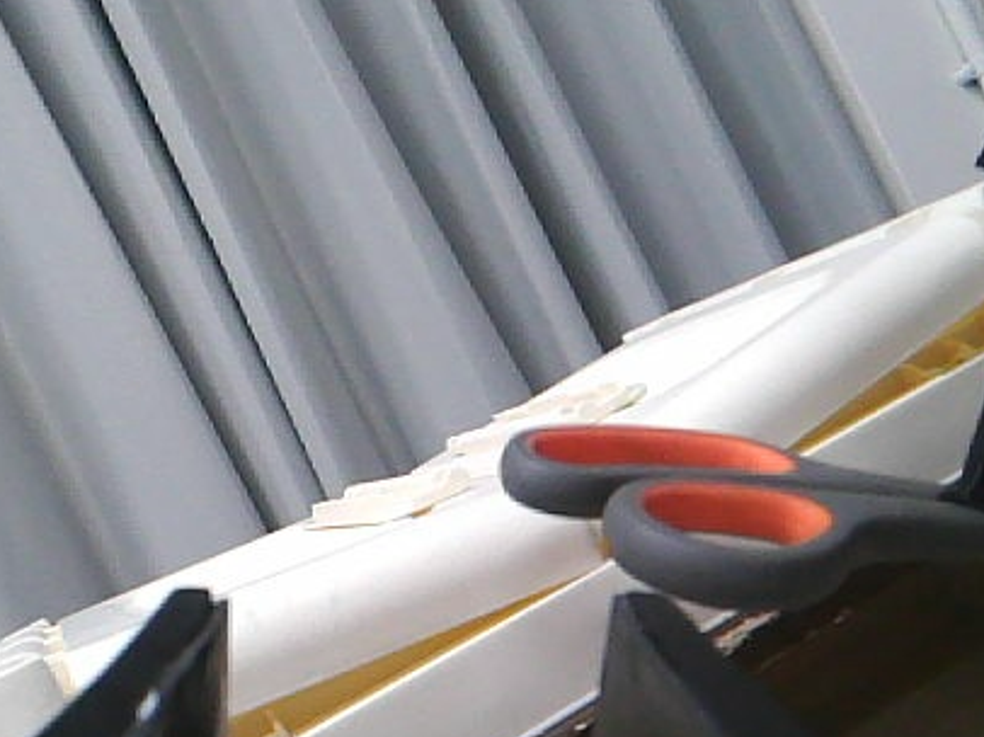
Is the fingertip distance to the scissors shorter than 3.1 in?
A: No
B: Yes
A

